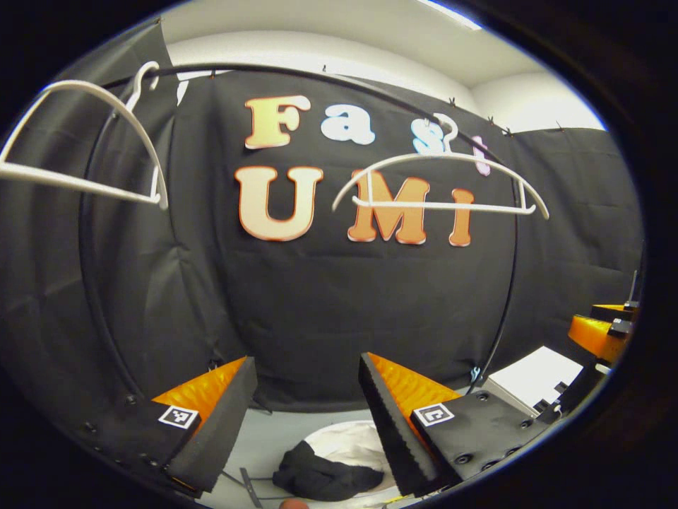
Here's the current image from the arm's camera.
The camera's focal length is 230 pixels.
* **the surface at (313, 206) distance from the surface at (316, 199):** 3 cm
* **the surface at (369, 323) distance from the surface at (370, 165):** 75 cm
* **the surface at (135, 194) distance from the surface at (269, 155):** 52 cm
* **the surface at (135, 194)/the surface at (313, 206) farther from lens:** The surface at (313, 206)
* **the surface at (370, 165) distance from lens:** 82 cm
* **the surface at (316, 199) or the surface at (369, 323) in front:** The surface at (316, 199)
